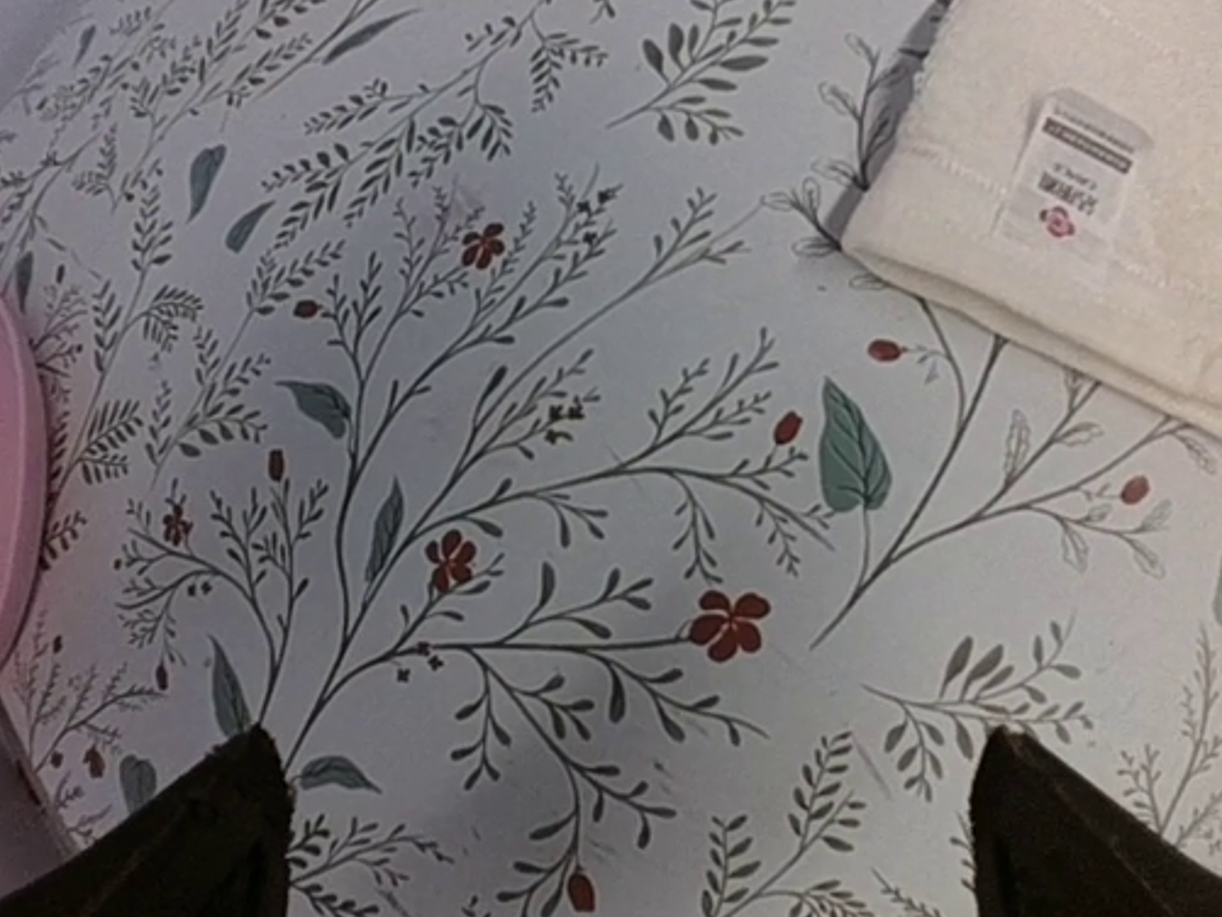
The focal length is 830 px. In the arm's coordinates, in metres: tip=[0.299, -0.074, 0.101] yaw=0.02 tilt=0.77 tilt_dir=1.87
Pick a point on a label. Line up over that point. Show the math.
Label: at (1081, 154)
Spot straight below the gripper: (741, 702)
Error right in the image ≈ 0.097 m
Error up in the image ≈ 0.128 m
Image right, in the arm's axes = (cos(yaw), sin(yaw)) = (cos(0.02), sin(0.02)) = (1.000, 0.020)
Image up, in the arm's axes = (-sin(yaw), cos(yaw)) = (-0.020, 1.000)
Move = error right × image right + error up × image up = 0.097 × (1.000, 0.020) + 0.128 × (-0.020, 1.000) = (0.094, 0.130) m
Target = tip + move = (0.299, -0.074) + (0.094, 0.130) = (0.393, 0.056) m
Distance to move = √(0.094² + 0.130²) = 0.160 m
Lined up to begin with (within 0.02 m)? 0.160 ≥ 0.02, so no
